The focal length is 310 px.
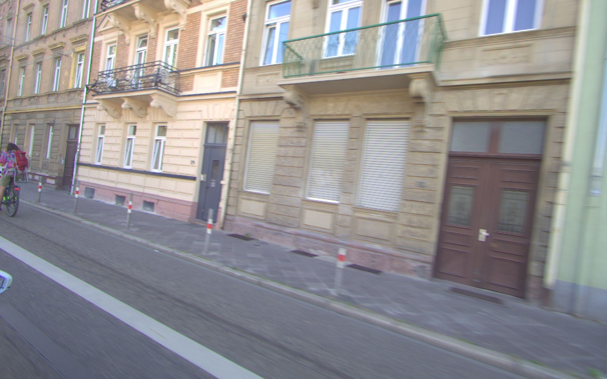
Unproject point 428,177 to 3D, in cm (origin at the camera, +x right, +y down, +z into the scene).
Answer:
(265, -44, 670)

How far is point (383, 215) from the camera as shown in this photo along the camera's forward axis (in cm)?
724

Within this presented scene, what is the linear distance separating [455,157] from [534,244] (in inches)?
85.4

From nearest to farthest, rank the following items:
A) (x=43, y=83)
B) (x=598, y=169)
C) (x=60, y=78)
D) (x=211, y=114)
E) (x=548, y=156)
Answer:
(x=598, y=169)
(x=548, y=156)
(x=211, y=114)
(x=60, y=78)
(x=43, y=83)

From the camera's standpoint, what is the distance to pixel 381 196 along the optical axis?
7.48 m

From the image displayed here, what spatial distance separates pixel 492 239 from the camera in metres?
6.35

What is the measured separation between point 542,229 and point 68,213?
12039 millimetres

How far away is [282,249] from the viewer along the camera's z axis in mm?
7960

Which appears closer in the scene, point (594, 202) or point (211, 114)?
point (594, 202)

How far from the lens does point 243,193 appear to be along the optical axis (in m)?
9.48

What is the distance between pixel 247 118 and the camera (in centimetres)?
957

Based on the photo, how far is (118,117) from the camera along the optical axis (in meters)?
13.2

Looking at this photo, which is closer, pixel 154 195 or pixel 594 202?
pixel 594 202

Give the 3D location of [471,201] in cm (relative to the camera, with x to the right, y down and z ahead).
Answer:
(351, 8, 655)

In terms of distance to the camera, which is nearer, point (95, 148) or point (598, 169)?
point (598, 169)

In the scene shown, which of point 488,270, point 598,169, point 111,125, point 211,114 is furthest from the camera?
point 111,125

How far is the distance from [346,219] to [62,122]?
55.0 ft

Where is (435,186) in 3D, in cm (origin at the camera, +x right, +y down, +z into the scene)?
(278, -24, 662)

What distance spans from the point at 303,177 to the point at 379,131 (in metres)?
2.29

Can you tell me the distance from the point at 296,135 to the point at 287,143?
13.4 inches

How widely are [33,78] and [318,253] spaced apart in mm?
21484

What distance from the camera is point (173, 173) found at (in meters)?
11.3

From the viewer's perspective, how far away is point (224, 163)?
10.2 meters
